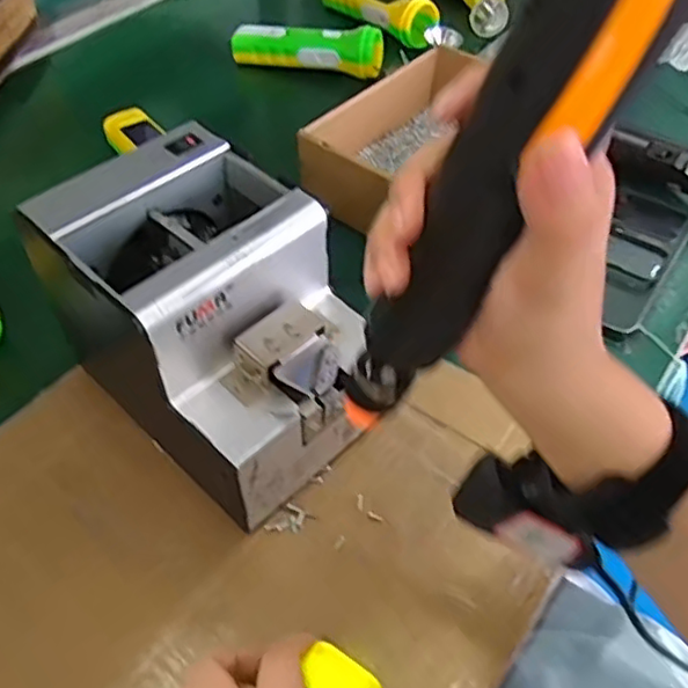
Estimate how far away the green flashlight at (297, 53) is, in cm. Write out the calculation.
Opposite edges: (230, 51), (384, 53)
Physical span ≈ 16.6 cm
Span in pixels = √((384 − 230)² + (53 − 51)²) = 154 px
Focal length ≈ 690 px
Distance = focal length × physical span / span in pixels = 690 × 16.6 / 154 = 74.4 cm
